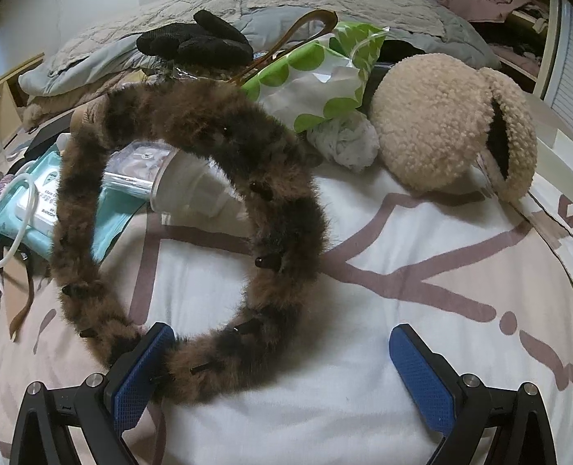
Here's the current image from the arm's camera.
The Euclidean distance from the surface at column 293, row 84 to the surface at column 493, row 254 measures 16 cm.
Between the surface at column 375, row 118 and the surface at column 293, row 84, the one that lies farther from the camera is the surface at column 375, row 118.
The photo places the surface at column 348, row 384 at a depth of 9 cm.
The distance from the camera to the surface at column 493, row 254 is 12 cm.
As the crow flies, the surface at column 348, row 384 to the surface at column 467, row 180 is 17 cm.
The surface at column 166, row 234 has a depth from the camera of 14 cm.
